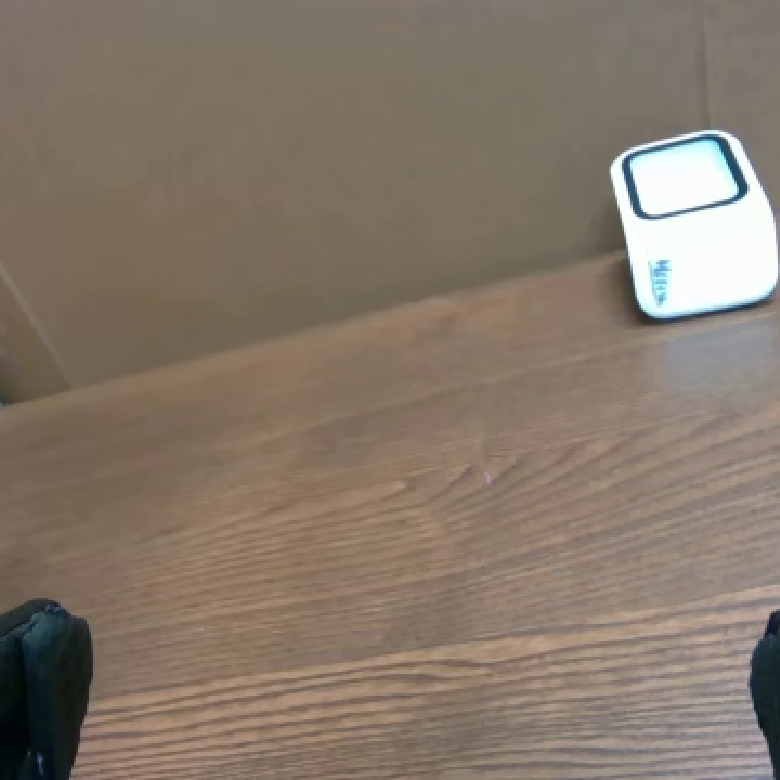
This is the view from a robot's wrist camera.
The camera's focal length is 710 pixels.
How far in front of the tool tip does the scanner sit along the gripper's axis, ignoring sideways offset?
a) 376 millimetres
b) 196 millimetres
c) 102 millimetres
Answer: a
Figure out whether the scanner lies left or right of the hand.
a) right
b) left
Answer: a
